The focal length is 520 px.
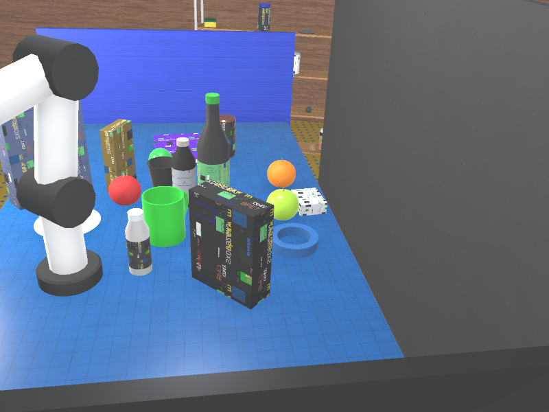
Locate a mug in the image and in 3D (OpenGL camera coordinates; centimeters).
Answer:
(165, 216), at (-23.3, -2.3, -110.2)

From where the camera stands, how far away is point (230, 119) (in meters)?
1.529

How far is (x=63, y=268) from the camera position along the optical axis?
97.2cm

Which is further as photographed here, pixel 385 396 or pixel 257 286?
pixel 257 286

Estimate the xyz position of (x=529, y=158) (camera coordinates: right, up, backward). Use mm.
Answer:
(374, 70, -755)

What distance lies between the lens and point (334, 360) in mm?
863

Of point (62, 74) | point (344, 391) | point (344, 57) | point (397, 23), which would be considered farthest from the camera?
point (344, 57)

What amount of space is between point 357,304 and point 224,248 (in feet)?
0.918

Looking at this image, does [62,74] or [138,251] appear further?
[138,251]

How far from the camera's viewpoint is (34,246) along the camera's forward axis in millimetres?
1116

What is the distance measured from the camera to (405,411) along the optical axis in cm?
40.2

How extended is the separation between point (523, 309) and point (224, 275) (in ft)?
1.677

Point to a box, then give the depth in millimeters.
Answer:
[118, 150], 1303 millimeters

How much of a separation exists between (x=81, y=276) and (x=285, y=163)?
624 mm

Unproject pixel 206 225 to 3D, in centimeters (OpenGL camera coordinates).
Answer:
(-12.5, -3.6, -95.5)

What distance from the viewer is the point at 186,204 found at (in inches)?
47.55

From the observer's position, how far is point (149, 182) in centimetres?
140.9

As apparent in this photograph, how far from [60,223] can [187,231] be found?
0.346 meters

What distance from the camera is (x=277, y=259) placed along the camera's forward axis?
111.6cm
